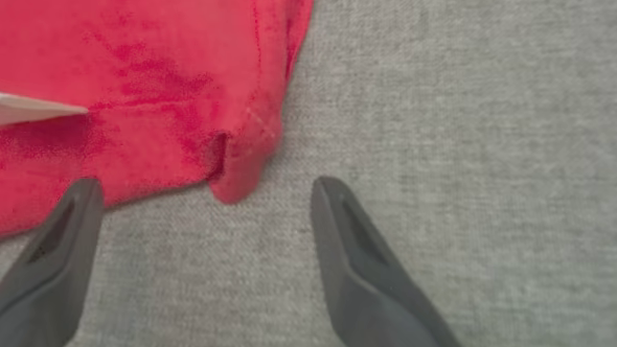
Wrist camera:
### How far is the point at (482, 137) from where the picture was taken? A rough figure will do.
11 cm.

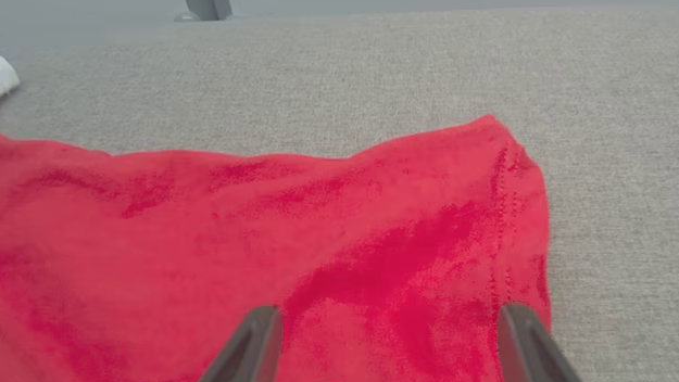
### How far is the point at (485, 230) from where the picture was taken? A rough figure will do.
18 cm.

